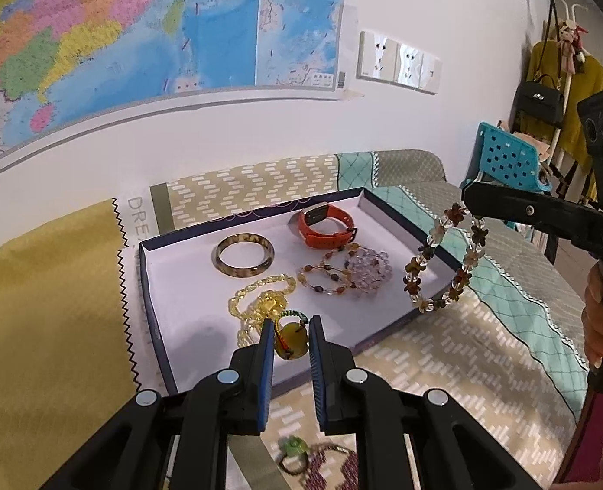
Query: I want to know how far the spot at pixel [475, 191] is from the camera.
Result: roughly 125mm
Query: Report the point-to-point distance between the spot at pixel [201, 350] and the spot at pixel [289, 403].
Result: roughly 80mm
Query: Can you measure the spot at pixel [337, 131] to the spot at pixel [480, 157]?
Result: roughly 645mm
Query: Give an estimate of the distance between the spot at pixel [220, 307] and the spot at pixel [475, 191].
Result: roughly 214mm
Query: whats closer to the camera the spot at pixel [220, 307] or the spot at pixel [480, 157]
Result: the spot at pixel [220, 307]
